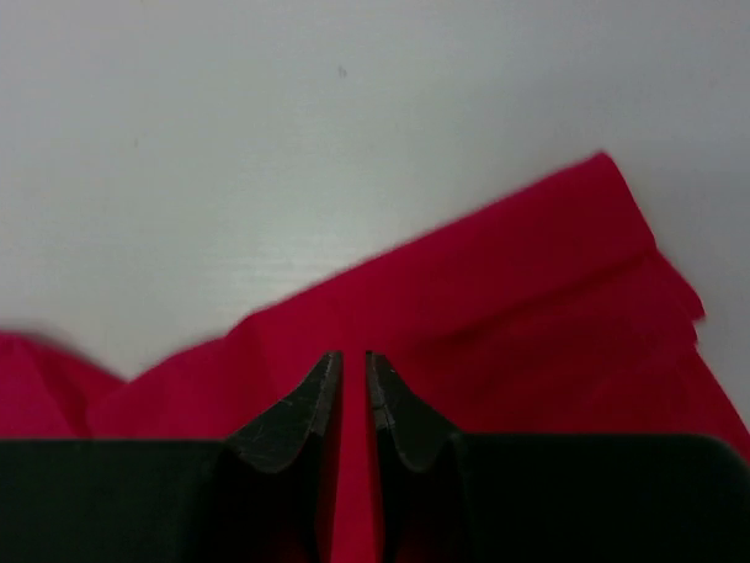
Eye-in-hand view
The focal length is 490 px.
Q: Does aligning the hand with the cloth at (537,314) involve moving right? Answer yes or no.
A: yes
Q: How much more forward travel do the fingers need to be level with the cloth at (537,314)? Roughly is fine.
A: Measured along the approach axis, the fingertips are short of the cloth at (537,314) by 3 cm.
